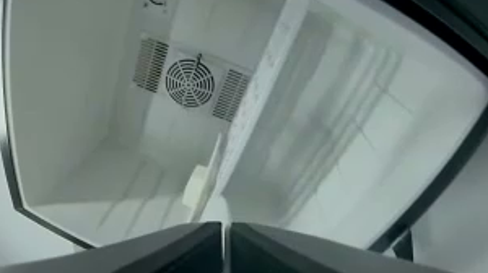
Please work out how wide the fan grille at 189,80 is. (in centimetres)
7.7 cm

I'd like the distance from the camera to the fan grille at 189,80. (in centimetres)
38.5 cm

